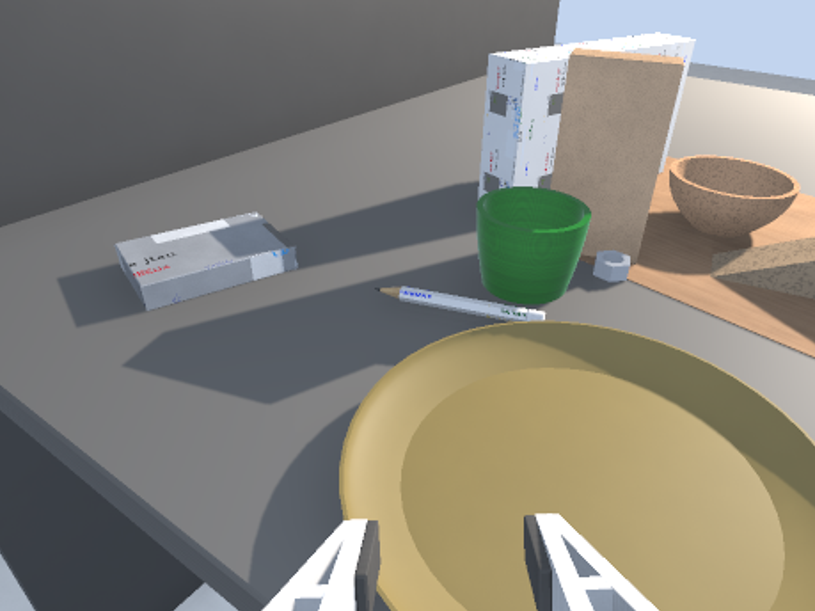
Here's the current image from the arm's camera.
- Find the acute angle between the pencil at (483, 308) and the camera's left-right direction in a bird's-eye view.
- 19 deg
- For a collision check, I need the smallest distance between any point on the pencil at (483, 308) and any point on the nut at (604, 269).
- 81 mm
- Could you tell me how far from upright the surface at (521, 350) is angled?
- 65 deg
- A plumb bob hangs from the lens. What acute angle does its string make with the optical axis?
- 57 deg
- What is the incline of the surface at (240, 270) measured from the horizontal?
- 89 deg
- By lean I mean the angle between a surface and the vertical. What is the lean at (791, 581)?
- 70 deg
